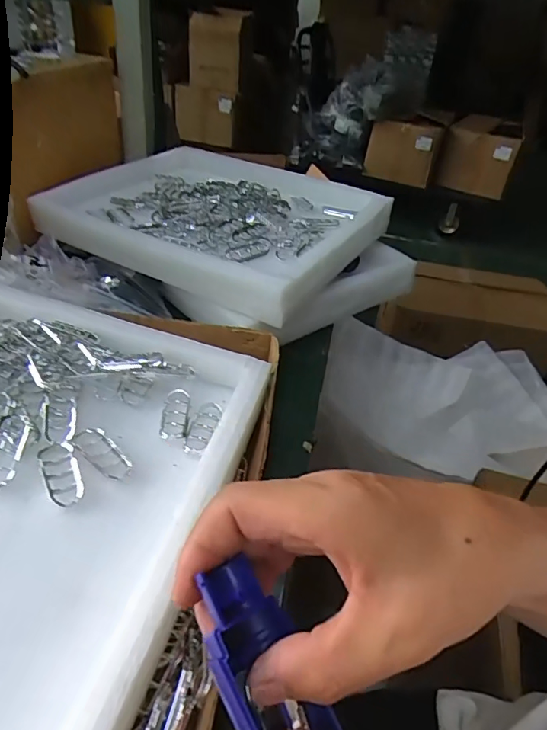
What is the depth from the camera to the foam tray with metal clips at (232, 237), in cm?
60.3
